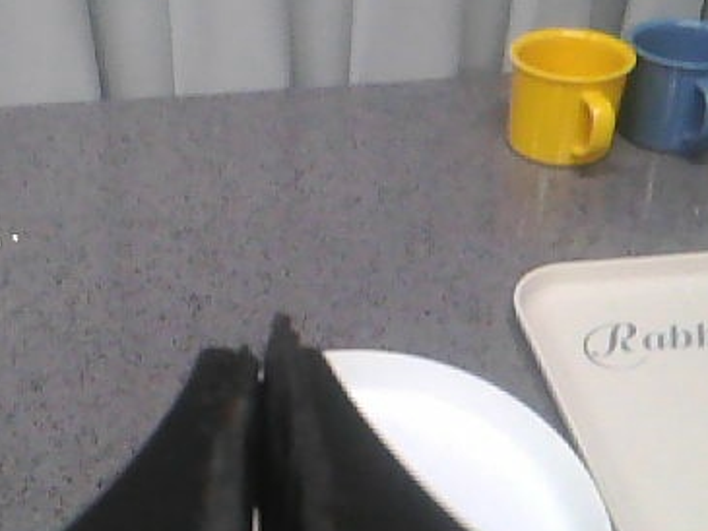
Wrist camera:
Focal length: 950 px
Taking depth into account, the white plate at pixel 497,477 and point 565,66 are 0.32 meters apart.
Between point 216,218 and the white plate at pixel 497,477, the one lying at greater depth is point 216,218.
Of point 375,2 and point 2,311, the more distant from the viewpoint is point 375,2.
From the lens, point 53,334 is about 0.49 meters away.
